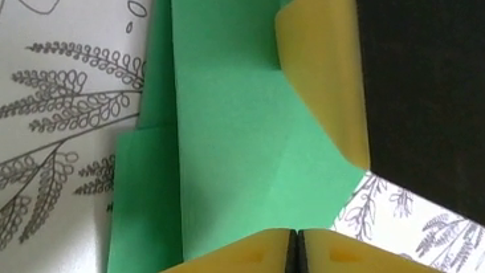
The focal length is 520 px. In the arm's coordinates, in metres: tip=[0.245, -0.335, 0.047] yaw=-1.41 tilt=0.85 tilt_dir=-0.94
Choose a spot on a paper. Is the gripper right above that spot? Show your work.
Paper: pixel (244, 74)
Spot straight below the gripper: (201, 207)
Error right in the picture ~ 0.012 m
Error up in the picture ~ 0.028 m
Picture right, in the arm's axes = (cos(yaw), sin(yaw)) = (cos(-1.41), sin(-1.41)) = (0.160, -0.987)
Picture up, in the arm's axes = (-sin(yaw), cos(yaw)) = (0.987, 0.160)
Move = error right * picture right + error up * picture up = 0.012 * (0.160, -0.987) + 0.028 * (0.987, 0.160) = (0.030, -0.007) m
New position = tip + move = (0.245, -0.335) + (0.030, -0.007) = (0.275, -0.342) m
Distance to move = sqrt(0.030**2 + (-0.007)**2) = 0.031 m
Lined up (within 0.02 m)? 0.031 >= 0.02, so no
